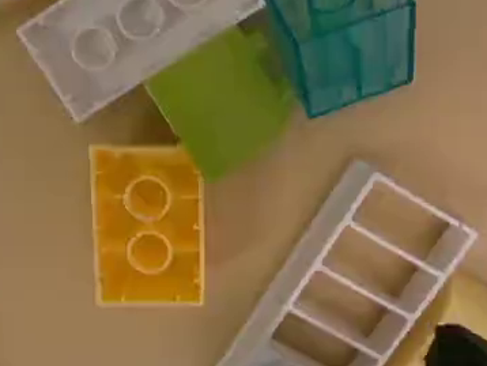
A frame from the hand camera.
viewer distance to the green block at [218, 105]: 14.2 cm
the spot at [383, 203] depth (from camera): 18.0 cm
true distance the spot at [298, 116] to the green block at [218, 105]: 3.9 cm
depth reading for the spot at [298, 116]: 17.2 cm
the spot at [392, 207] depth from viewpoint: 18.0 cm
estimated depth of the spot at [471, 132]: 17.8 cm
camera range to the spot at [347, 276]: 17.5 cm
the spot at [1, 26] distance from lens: 15.8 cm
